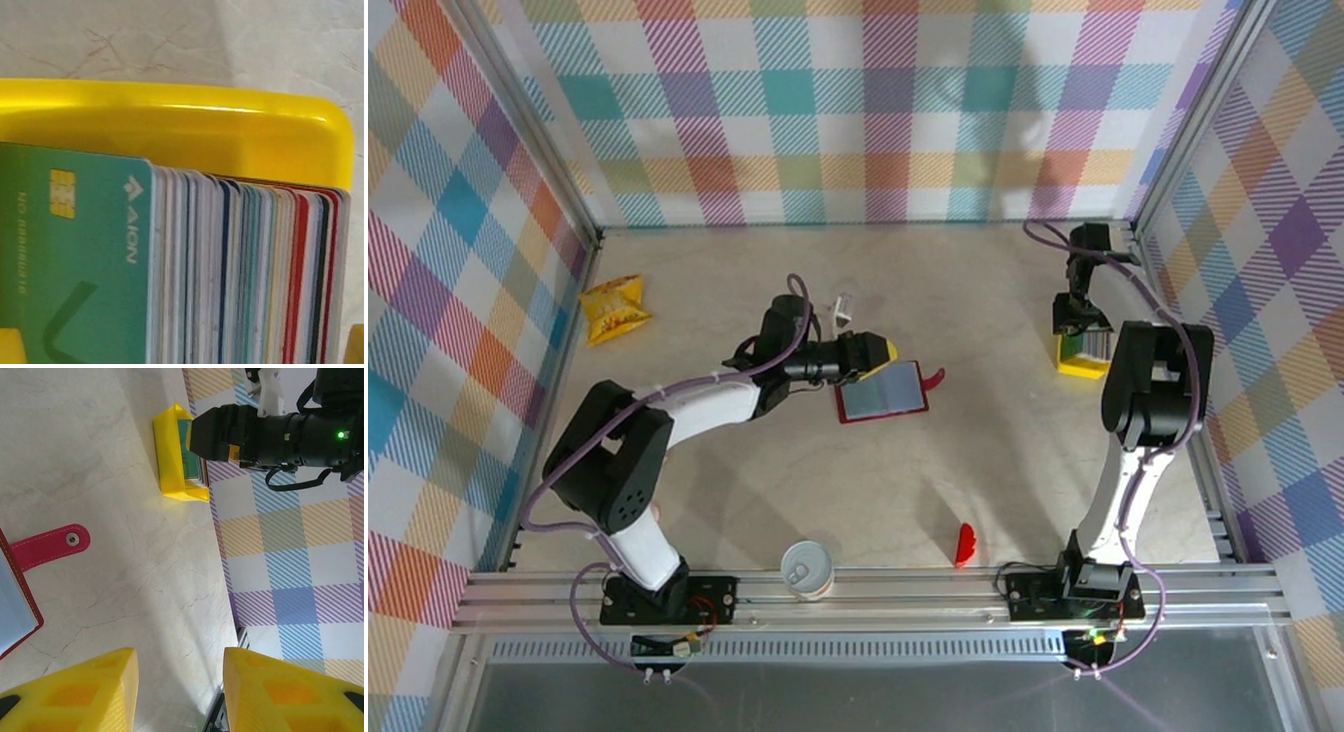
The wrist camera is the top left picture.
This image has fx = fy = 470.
Q: How far from the camera would you say the yellow tray seen at column 135, row 116 is? I need it in inches.
A: approximately 5 inches
Q: How far from the camera would you say the point at column 184, row 55 is? I need it in inches.
A: approximately 5 inches
Q: How far from the camera would you say the point at column 105, row 186 is? I need it in inches.
A: approximately 3 inches
Q: How far from the camera would you say the point at column 273, row 118 is? I need it in inches.
A: approximately 6 inches
Q: How far from the camera would you say the point at column 41, row 309 is? I need it in inches.
A: approximately 4 inches
Q: How far from the camera would you say the point at column 238, row 51 is? I need it in inches.
A: approximately 6 inches
Q: Of the point at column 61, row 283 and the point at column 350, row 44, which is a longer way from the camera?
A: the point at column 350, row 44
